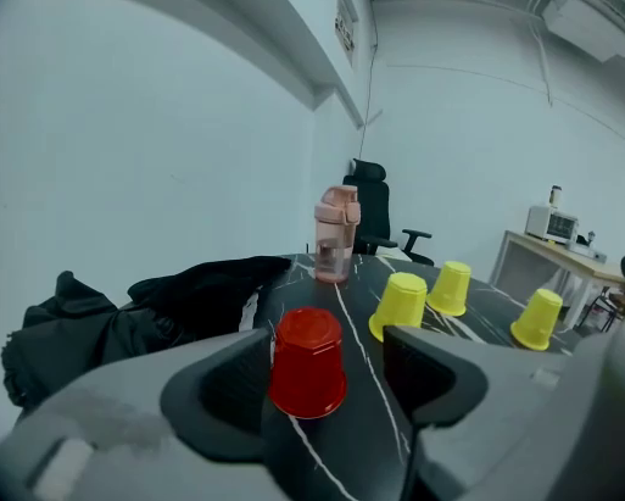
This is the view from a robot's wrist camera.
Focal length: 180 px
Question: Quick one: pixel 457,193 or pixel 325,323, which is farther out from the camera?
Answer: pixel 457,193

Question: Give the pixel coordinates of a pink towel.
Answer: can't see any pink towel

